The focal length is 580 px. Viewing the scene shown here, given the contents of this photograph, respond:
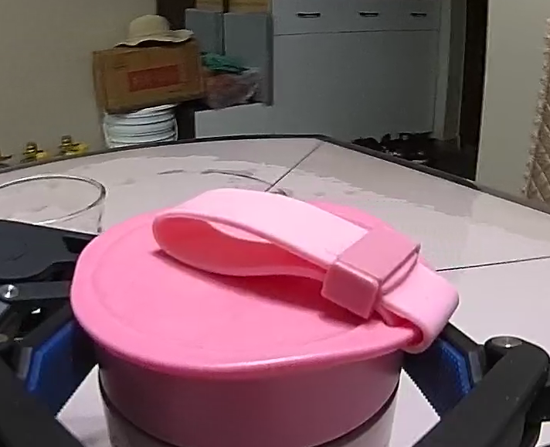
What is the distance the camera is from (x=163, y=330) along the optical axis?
0.370 ft

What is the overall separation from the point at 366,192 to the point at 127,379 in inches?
19.58

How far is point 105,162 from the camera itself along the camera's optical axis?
0.684m

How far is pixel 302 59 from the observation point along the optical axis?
97.32 inches

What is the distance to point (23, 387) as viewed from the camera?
0.082m

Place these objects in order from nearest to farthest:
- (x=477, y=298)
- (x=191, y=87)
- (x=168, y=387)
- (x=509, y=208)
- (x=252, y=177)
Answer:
(x=168, y=387) → (x=477, y=298) → (x=509, y=208) → (x=252, y=177) → (x=191, y=87)

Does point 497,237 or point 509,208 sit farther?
point 509,208

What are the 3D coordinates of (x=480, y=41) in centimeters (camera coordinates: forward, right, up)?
(285.6, 111.4, 96.0)

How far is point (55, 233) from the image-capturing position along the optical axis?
0.733 feet

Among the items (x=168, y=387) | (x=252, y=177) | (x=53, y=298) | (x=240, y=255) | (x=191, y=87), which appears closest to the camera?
(x=168, y=387)

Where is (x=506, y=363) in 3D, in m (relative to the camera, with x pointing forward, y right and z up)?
(0.095, 0.041, -0.025)

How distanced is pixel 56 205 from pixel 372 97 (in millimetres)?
2424

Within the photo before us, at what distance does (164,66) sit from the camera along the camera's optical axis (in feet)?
6.971

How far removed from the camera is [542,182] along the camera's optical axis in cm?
111.2

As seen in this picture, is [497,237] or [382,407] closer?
[382,407]

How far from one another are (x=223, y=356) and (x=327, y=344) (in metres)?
0.020

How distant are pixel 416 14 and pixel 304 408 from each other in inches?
118.45

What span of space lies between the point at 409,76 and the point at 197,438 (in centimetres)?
300.3

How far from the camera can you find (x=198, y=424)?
11.0 centimetres

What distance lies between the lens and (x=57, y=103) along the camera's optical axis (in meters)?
2.176

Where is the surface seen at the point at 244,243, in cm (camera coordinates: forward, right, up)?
(12.9, -0.7, -0.4)

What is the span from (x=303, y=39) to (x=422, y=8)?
81.1cm

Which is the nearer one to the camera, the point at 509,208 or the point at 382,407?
the point at 382,407
